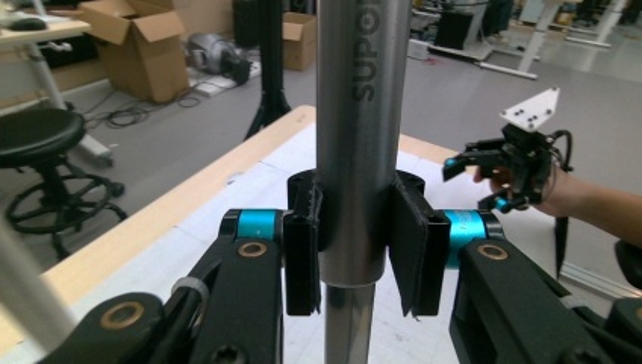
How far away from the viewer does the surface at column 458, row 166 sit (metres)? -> The distance from the camera to the surface at column 458, row 166 is 0.477 m.
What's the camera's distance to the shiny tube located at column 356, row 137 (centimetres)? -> The z-distance from the camera to the shiny tube located at column 356, row 137 is 8.5 cm.
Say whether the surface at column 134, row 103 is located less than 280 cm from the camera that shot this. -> yes
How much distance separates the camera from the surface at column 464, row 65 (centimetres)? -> In this image, the depth of the surface at column 464, row 65 is roughly 305.0 cm.
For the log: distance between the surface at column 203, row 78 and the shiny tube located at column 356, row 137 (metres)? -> The 3D distance between the surface at column 203, row 78 and the shiny tube located at column 356, row 137 comes to 2.539 m.
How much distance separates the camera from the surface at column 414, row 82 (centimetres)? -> Seen from the camera, the surface at column 414, row 82 lies at a depth of 263.0 cm.
